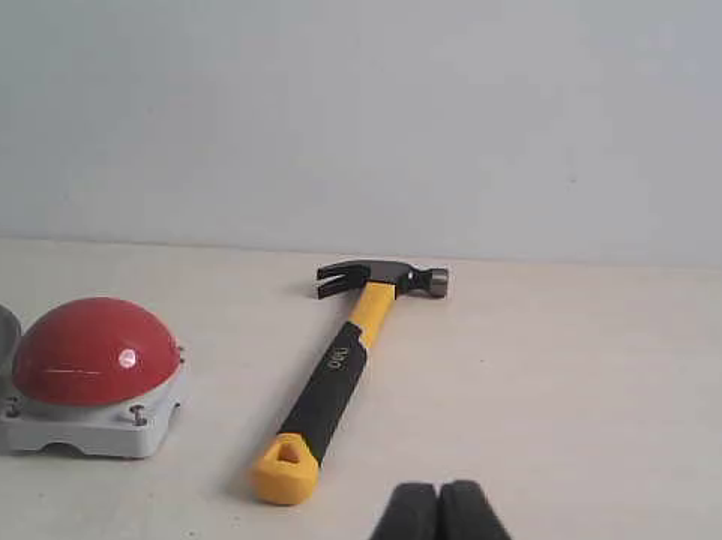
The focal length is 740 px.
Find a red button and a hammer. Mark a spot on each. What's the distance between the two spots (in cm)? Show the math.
Red button: pixel (95, 375), depth ≈ 38.1 cm
Hammer: pixel (335, 384), depth ≈ 44.4 cm
Gap in the image plane ≈ 11.5 cm
Depth gap = 44.4 − 38.1 = 6.3 cm
Distance = √(gap in the image plane² + depth gap²) = √(11.5² + 6.3²) = 13.1 cm
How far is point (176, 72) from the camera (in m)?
0.594
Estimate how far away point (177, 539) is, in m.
0.362
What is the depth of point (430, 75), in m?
0.596
